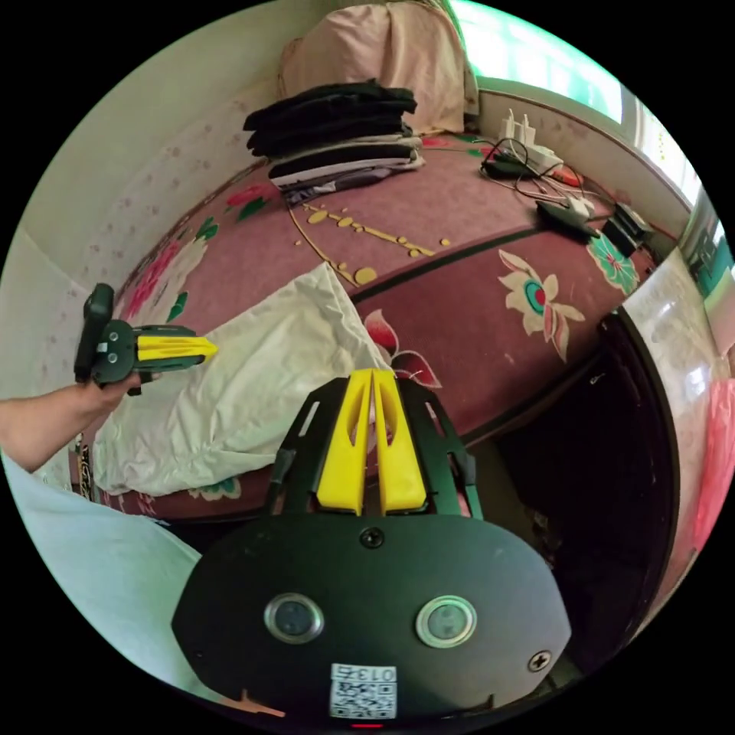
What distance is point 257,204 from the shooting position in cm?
71.4

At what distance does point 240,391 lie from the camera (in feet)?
1.10

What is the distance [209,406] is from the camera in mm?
351

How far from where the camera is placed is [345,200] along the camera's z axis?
51.6 centimetres

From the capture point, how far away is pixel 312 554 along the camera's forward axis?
4.1 cm

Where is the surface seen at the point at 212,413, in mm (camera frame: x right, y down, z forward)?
(-300, 70, 344)

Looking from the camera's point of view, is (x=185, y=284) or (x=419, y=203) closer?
(x=419, y=203)

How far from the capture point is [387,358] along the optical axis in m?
0.33

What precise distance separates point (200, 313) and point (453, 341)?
643mm

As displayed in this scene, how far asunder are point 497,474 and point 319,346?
1.09 m

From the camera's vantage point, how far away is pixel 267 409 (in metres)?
0.31

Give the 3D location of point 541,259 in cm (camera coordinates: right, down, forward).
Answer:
(35.7, -24.3, 32.2)

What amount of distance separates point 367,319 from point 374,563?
0.35m

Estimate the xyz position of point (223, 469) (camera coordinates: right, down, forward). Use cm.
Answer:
(-24.7, 15.7, 29.5)

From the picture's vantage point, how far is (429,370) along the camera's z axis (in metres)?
0.31

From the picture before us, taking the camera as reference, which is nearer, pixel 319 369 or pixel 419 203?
pixel 319 369

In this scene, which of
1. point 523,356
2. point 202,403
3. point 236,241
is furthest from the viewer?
point 236,241

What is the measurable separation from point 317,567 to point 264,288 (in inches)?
20.98

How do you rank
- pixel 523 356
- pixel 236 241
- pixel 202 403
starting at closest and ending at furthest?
pixel 523 356 → pixel 202 403 → pixel 236 241

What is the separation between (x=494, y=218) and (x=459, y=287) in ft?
0.83

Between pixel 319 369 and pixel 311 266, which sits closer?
pixel 319 369

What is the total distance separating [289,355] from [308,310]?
0.09 m

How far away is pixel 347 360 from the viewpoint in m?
0.31
